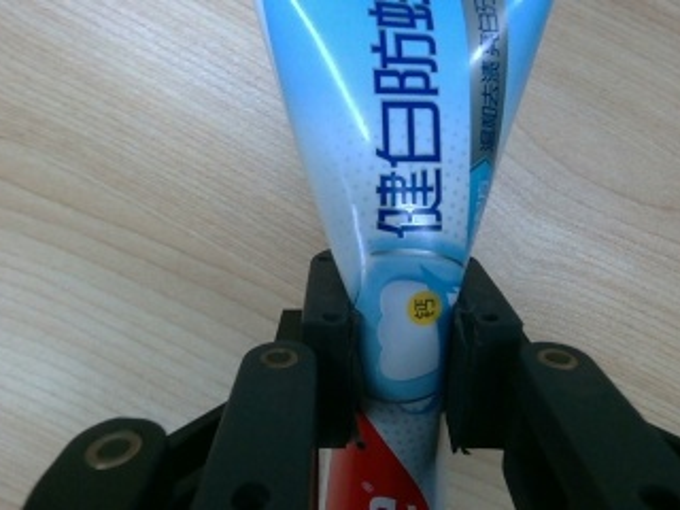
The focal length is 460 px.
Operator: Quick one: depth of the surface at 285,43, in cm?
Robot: 7.5
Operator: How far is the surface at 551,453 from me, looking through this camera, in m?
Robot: 0.057
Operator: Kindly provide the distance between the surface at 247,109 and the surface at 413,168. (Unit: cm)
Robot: 10.0
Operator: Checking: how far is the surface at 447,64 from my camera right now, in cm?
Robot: 7.3
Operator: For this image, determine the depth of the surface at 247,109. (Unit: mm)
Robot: 157
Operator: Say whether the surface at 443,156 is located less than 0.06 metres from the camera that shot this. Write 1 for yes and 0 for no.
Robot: 0
